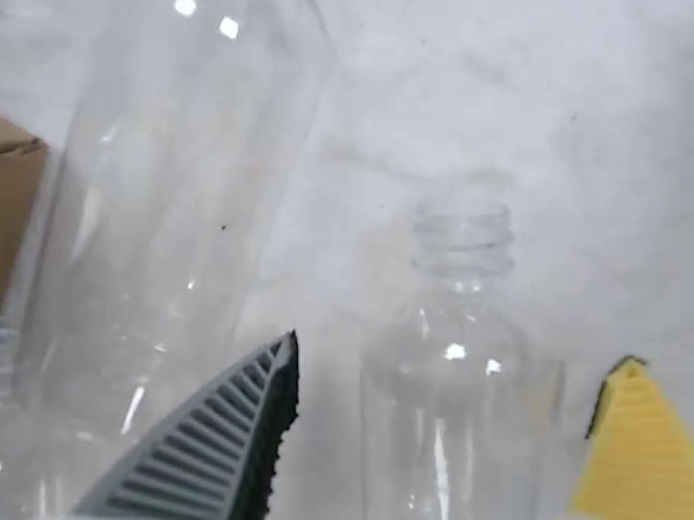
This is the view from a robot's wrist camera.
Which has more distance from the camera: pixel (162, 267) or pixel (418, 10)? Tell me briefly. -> Pixel (162, 267) is further.
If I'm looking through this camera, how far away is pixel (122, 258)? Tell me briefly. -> About 0.145 m.
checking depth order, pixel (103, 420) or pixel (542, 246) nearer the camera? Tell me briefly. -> The nearer one is pixel (542, 246).
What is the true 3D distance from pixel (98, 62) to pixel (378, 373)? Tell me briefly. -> Best guess: 0.107 m.
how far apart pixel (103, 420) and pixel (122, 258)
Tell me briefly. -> Straight line: 0.053 m.
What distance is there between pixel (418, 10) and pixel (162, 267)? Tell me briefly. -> Approximately 0.090 m.
